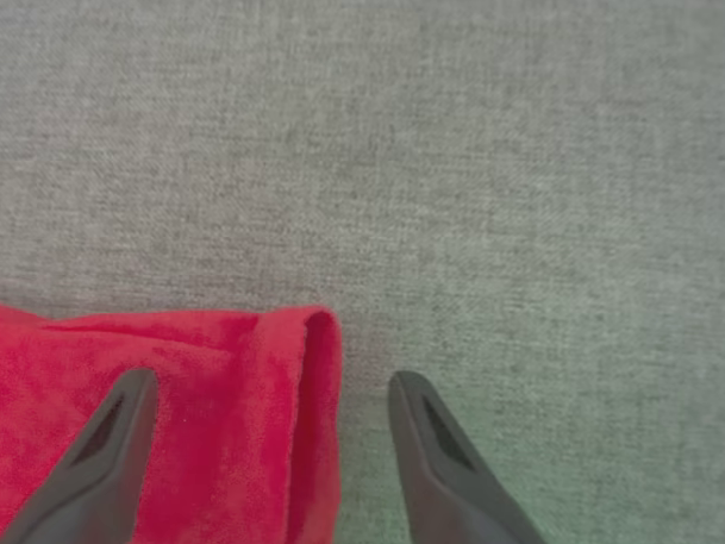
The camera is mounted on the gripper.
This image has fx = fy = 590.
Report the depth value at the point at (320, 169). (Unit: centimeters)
12.5 cm
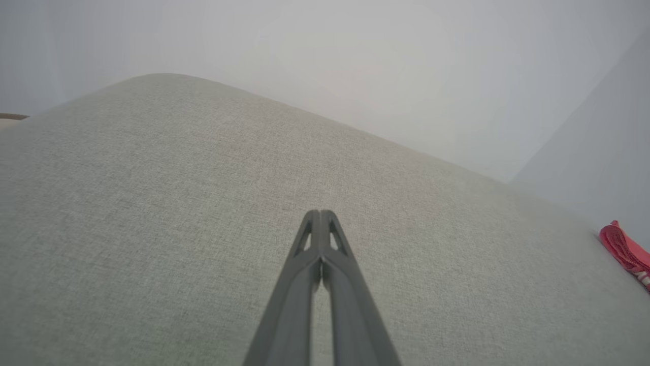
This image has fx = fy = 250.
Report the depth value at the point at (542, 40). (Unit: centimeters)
56.0 cm
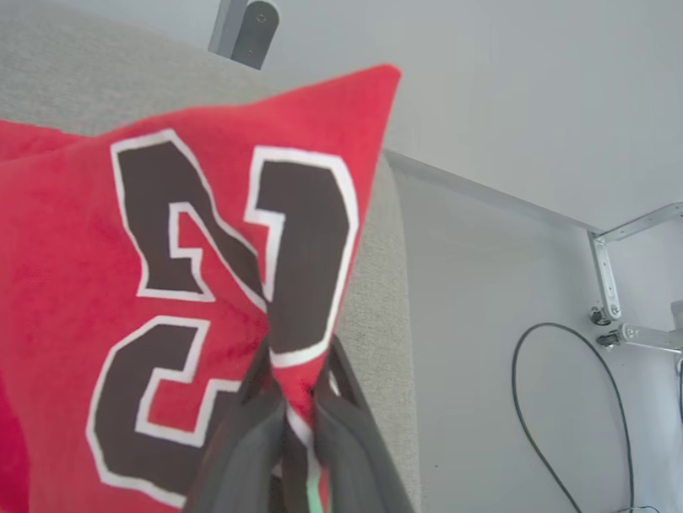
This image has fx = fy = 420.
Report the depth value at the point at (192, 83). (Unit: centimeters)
30.7 cm
